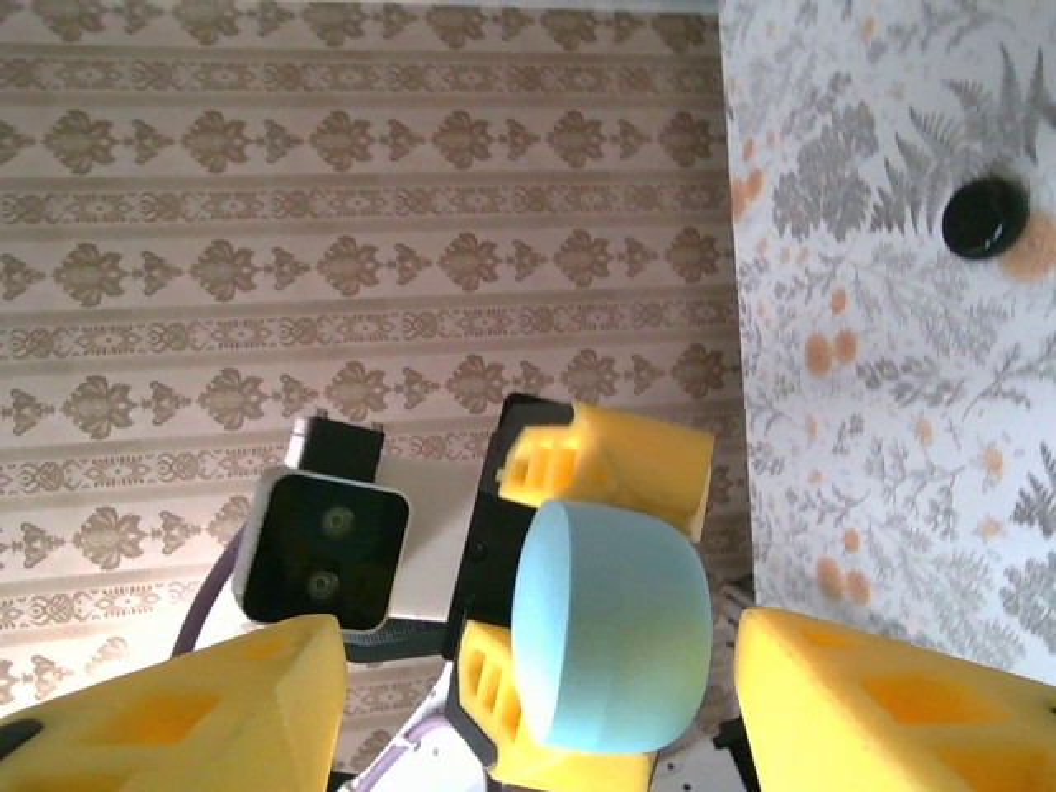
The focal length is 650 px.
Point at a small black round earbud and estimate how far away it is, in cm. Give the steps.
Position in the image: (984, 218)
Endpoints: (985, 179), (985, 258)
Size in the image = 258 - 179 = 79 px
True size ≈ 4.6 cm
Distance from the camera = focal length * true size / size in the image = 650 * 4.6 / 79 = 37.8 cm
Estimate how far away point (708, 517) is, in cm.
79.5
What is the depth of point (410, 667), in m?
0.745
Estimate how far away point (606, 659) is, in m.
0.091
